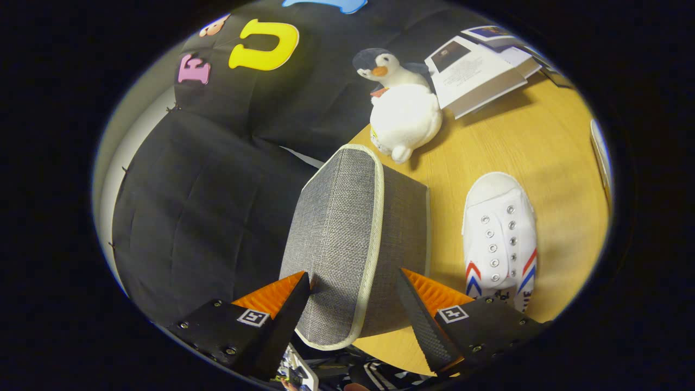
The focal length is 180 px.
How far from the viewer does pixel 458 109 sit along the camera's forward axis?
0.210 m

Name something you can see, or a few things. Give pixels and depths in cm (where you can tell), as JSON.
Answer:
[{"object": "white canvas shoe", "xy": [499, 233]}, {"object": "grey fabric storage box", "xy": [353, 233]}, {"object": "wooden table", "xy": [521, 146]}, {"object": "plush penguin", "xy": [402, 108], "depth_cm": 27.0}]

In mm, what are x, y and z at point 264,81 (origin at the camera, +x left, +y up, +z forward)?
(381, 601, 520)

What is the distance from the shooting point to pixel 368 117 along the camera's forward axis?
677mm

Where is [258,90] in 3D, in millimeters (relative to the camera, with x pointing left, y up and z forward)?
(434, 593, 575)

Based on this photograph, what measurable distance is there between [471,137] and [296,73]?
66.2 centimetres

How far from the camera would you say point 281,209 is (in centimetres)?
98.5

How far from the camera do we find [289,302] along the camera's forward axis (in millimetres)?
93

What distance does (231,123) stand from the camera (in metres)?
0.820

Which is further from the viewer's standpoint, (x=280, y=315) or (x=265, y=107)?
(x=265, y=107)

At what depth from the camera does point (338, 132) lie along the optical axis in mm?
822

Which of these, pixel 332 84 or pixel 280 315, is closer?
pixel 280 315

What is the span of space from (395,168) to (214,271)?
103.5 cm

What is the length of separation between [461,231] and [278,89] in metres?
0.852

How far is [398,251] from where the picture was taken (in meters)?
0.189

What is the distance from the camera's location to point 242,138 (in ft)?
2.991

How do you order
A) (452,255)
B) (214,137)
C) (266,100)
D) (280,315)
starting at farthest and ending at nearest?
(214,137)
(266,100)
(452,255)
(280,315)

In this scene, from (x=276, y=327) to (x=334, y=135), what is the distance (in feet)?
3.005
